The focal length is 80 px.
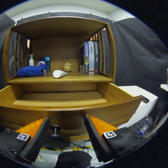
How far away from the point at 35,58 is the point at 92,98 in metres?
0.606

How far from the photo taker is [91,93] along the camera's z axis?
1.557 feet

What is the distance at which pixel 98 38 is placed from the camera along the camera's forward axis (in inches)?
17.96

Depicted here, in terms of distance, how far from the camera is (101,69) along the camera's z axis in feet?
1.653

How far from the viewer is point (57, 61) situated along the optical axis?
2.041 ft

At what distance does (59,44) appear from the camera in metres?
0.579

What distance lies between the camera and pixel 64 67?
567 mm

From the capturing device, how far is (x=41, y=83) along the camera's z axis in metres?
0.417

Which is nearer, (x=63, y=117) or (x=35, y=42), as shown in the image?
(x=63, y=117)

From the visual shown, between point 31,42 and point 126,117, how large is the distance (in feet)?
2.908

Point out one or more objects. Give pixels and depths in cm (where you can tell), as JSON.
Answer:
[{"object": "small dark round drawer knob", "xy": [55, 132]}, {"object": "folded blue towel", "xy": [32, 70], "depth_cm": 36.5}, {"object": "blue bottle", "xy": [47, 61], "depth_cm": 53.8}, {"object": "curved-front brown wooden drawer", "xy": [63, 109], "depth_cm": 12.9}, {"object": "white pump bottle", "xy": [31, 60], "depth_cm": 50.0}, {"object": "wooden worktop", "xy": [78, 78], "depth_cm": 36.4}]

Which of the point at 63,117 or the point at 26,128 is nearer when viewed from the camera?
the point at 26,128

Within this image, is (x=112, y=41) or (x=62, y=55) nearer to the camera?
(x=112, y=41)

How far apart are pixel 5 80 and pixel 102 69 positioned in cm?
57.6

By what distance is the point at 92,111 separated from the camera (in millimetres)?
148

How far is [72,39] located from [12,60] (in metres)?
0.986

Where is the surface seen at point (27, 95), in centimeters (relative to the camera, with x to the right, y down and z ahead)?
(-34.0, 8.2, 36.7)

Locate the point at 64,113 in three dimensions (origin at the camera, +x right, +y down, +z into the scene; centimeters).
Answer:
(-3.4, 6.5, 13.2)
